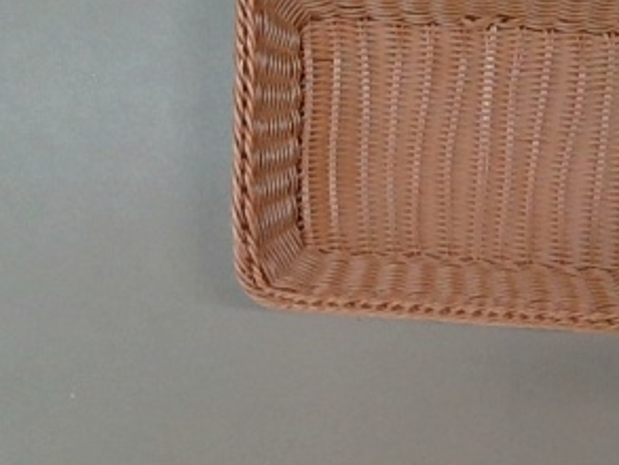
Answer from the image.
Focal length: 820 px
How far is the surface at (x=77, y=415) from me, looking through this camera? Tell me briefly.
Close to 67.5 cm.
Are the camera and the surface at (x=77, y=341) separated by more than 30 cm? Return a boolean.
true
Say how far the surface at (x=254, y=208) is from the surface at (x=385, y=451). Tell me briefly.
Just about 22.2 cm.
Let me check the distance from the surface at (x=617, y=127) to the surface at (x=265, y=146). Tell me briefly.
Close to 25.8 cm.
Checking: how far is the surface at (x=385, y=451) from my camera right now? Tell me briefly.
Close to 64.1 cm.
